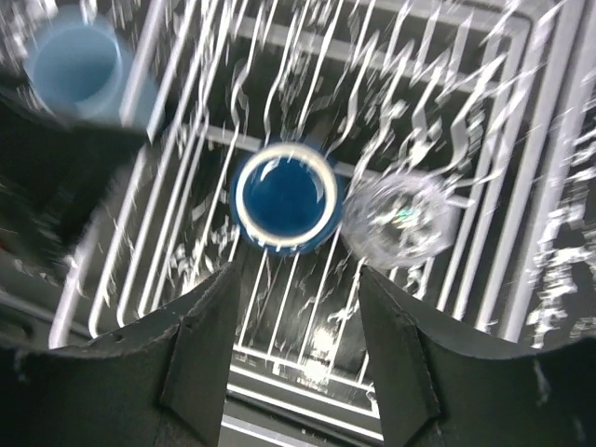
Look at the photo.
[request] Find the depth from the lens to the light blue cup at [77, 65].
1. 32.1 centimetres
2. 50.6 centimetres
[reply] 1.
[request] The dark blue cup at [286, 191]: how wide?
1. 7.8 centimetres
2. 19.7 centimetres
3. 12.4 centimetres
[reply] 1.
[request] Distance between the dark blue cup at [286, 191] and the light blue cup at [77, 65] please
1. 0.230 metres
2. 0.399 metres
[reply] 1.
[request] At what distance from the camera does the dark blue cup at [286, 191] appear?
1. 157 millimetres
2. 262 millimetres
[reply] 2.
